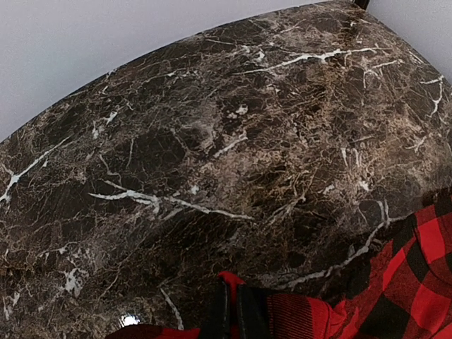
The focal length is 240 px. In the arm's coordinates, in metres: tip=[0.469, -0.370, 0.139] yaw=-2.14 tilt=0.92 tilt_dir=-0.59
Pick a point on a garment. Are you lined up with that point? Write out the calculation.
Garment: at (399, 298)
Going straight down, the gripper lands at: (224, 292)
Error right in the picture ≈ 0.148 m
Error up in the picture ≈ -0.026 m
Picture right, in the arm's axes = (cos(yaw), sin(yaw)) = (cos(-2.14), sin(-2.14)) = (-0.539, -0.842)
Picture up, in the arm's axes = (-sin(yaw), cos(yaw)) = (0.842, -0.539)
Move = error right * picture right + error up * picture up = 0.148 * (-0.539, -0.842) + (-0.026) * (0.842, -0.539) = (-0.102, -0.111) m
Target = tip + move = (0.469, -0.370) + (-0.102, -0.111) = (0.367, -0.481) m
Length of the move = sqrt((-0.102)^2 + (-0.111)^2) = 0.151 m
Lined up (within 0.02 m)? 0.151 >= 0.02, so no
